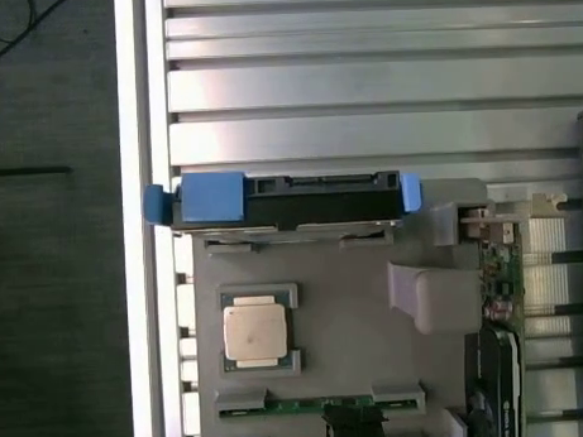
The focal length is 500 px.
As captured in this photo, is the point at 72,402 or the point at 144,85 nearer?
the point at 144,85

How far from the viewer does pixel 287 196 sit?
0.217 m

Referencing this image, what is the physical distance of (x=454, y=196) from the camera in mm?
361

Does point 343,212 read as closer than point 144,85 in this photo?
Yes

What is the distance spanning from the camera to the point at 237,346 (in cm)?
34.6

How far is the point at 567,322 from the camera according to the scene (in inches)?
14.08

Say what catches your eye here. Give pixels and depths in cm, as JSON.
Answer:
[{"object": "ram", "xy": [299, 408], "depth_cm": 33.5}]

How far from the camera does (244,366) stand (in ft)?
1.141

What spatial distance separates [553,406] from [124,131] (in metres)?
0.382

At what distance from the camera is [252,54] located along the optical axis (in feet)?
1.257

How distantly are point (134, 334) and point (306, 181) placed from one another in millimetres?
222

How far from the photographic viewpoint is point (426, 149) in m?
0.371

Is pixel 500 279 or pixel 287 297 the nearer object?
pixel 500 279

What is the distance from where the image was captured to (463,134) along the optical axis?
0.370 metres

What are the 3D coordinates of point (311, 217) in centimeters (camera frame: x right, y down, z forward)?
(0.9, 0.0, 21.5)

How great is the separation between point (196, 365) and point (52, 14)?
1223 mm

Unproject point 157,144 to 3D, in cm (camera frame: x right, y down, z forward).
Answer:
(-9.9, -5.5, 38.1)

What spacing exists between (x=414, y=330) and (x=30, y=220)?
1.148 metres
